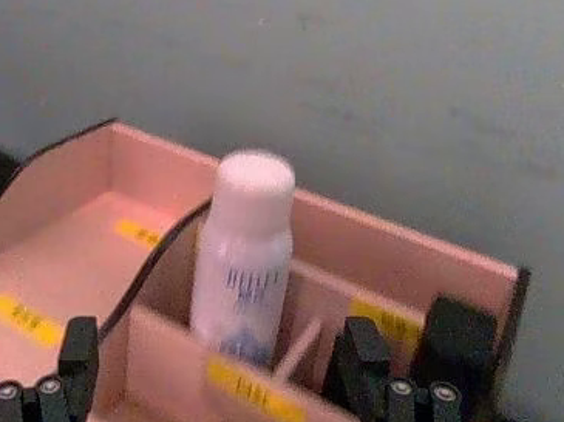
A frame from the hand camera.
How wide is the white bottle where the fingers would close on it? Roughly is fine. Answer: 4 cm
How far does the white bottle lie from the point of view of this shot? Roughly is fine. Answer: 26 cm
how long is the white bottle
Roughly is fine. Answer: 10 cm
